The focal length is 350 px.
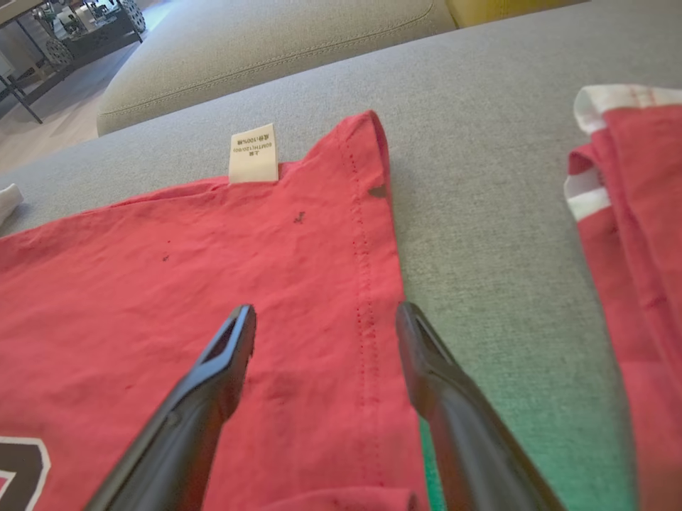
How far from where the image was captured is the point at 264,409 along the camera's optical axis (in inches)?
4.33

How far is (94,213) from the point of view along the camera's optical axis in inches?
7.90

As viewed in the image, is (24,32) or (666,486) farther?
(24,32)

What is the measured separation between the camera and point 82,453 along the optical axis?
114mm

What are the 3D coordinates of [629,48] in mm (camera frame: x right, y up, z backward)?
(166, 119, -213)

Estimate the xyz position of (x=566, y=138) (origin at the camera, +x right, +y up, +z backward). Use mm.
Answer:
(102, 53, -168)

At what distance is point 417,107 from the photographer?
0.695 ft

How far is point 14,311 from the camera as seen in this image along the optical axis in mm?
170

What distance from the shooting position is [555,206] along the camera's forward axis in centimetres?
14.3

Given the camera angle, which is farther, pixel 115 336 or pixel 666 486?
pixel 115 336

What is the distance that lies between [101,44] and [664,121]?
118.90 inches

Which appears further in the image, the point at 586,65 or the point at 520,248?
the point at 586,65

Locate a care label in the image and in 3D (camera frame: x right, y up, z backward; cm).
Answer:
(253, 152), at (-4.8, 5.6, -19.2)

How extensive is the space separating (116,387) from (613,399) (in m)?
0.169

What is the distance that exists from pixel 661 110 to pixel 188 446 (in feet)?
0.521

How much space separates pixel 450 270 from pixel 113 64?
262.6 centimetres

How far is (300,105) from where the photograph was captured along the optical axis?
0.254 metres

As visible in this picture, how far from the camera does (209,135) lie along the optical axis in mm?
259
